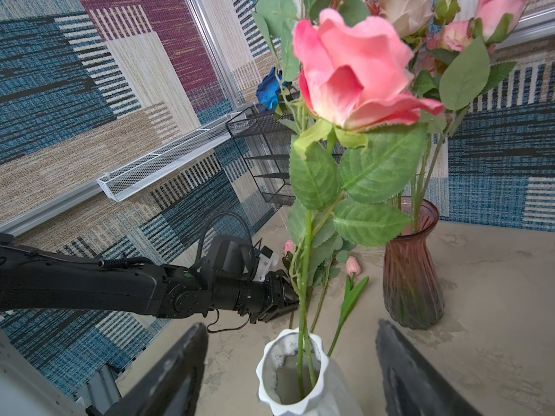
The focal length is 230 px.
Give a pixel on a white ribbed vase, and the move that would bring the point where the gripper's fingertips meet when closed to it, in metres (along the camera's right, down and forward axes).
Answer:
[294, 374], offset (0.011, 0.113, 0.150)

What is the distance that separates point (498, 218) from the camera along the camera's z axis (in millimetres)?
525

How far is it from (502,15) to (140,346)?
993 mm

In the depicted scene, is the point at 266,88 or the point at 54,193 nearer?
the point at 266,88

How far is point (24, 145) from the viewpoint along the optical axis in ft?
1.753

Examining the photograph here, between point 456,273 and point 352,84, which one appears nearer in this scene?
point 352,84

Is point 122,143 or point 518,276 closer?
point 518,276

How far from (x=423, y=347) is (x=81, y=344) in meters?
0.802

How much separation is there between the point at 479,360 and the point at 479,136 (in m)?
0.406

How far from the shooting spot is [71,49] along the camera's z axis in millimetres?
569

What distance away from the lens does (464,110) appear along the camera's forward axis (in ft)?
0.918

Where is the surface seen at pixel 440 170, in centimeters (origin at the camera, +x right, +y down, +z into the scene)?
(40.9, -8.8, 55.9)

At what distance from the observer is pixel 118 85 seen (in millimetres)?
635

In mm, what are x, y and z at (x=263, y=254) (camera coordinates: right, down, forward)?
(-31, 98, 538)

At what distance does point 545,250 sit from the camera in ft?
1.410

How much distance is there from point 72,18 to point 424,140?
79.7cm

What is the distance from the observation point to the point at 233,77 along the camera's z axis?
2.690ft

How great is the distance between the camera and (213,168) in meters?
0.843
